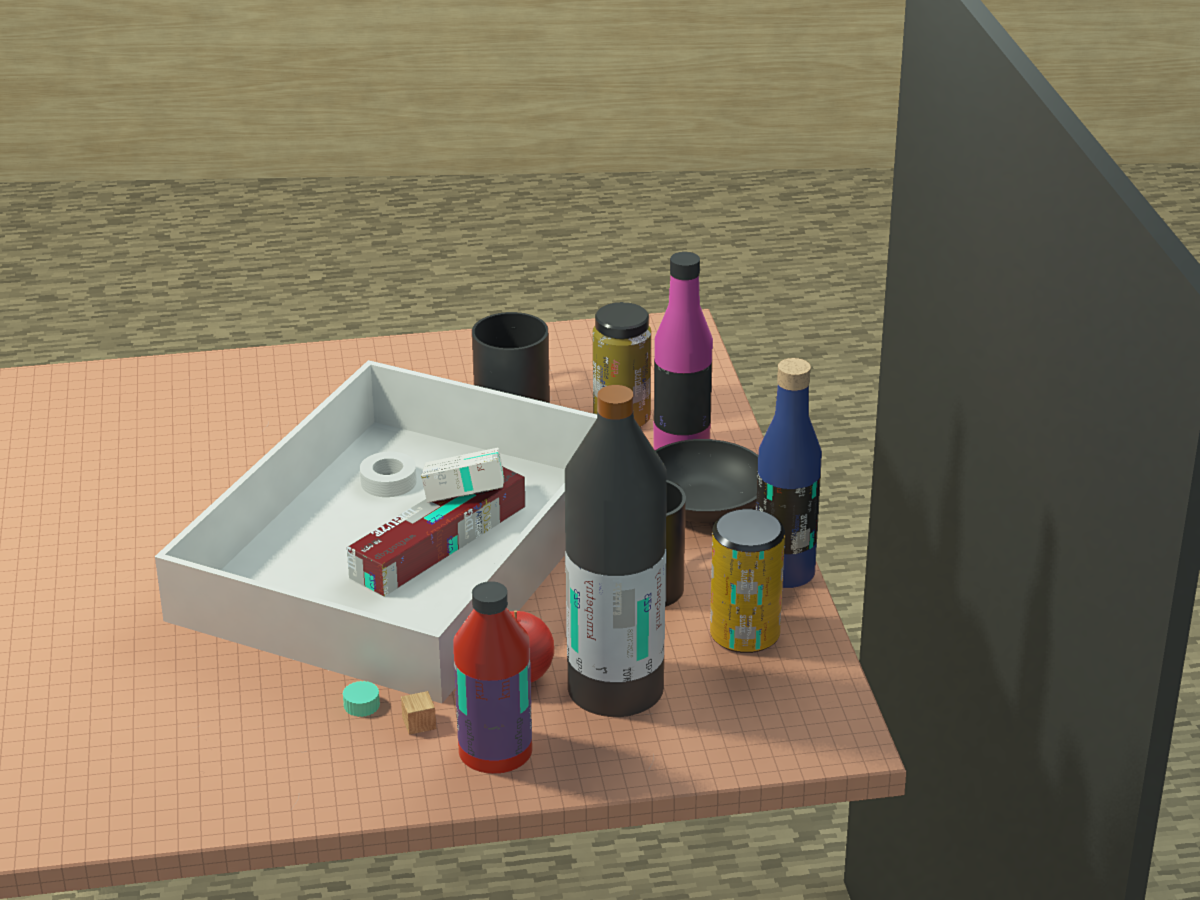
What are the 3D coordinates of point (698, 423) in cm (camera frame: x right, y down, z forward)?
(10.2, -2.7, 236.7)

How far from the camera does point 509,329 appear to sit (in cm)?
246.4

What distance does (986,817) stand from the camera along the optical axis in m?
2.507

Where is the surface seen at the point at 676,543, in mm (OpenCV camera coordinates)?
(72, 88, 2154)

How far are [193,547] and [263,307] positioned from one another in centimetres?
253.2

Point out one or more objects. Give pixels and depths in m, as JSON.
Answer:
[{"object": "bottle", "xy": [792, 472], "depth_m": 2.137}, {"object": "box", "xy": [430, 534], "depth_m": 2.217}]

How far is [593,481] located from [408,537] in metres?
0.346

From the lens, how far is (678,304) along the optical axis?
2.305 m

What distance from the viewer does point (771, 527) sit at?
208.1 centimetres

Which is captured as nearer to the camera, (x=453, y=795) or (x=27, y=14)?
(x=453, y=795)

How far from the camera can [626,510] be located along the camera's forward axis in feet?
6.317

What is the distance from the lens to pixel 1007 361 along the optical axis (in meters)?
2.290

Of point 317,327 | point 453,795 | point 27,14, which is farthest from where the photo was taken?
point 27,14

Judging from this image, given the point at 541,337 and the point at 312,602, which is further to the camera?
the point at 541,337

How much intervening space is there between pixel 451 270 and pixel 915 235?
2321mm

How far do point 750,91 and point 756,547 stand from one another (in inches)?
124.88

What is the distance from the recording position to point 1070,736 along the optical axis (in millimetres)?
2204

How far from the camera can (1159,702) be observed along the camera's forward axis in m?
1.974
